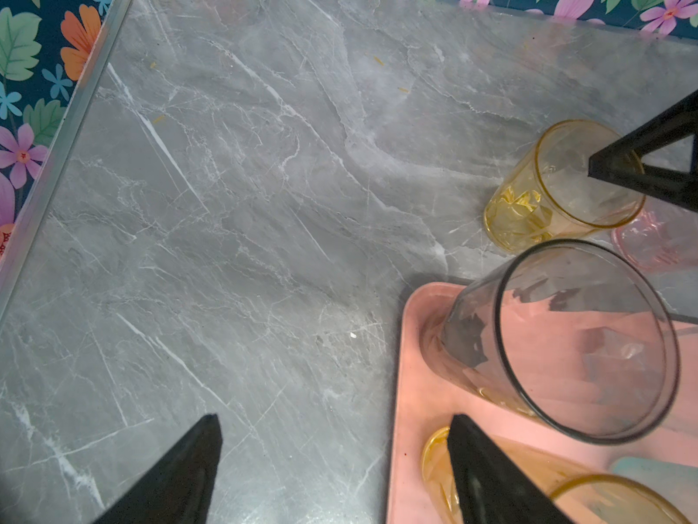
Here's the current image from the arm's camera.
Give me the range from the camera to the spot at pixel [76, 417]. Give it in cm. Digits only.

22.7

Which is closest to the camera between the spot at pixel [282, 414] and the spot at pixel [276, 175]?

spot at pixel [282, 414]

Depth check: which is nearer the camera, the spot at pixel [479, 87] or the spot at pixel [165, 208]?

spot at pixel [165, 208]

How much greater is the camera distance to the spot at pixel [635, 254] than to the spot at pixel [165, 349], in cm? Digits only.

6.6

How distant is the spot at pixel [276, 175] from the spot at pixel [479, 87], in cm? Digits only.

25.8

